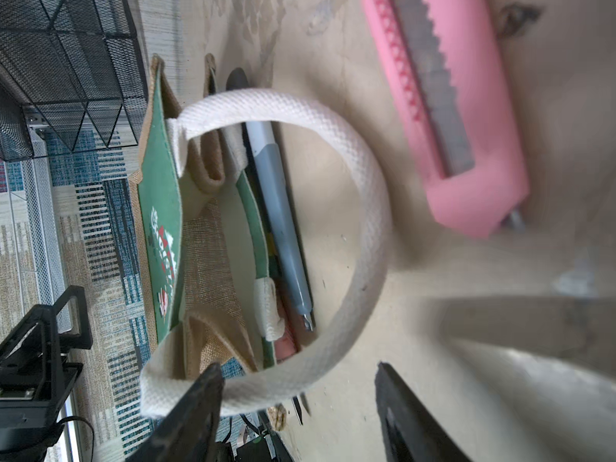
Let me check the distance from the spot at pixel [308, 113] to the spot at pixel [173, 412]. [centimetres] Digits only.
10.8

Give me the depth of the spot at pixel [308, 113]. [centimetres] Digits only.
11.1

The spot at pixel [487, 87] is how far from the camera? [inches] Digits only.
2.4

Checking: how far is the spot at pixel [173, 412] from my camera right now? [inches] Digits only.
2.7

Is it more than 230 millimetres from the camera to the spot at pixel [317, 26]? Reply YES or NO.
NO

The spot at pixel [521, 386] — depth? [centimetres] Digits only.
8.0

